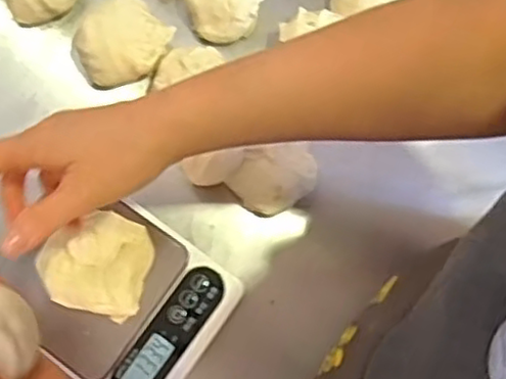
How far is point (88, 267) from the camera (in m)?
0.48
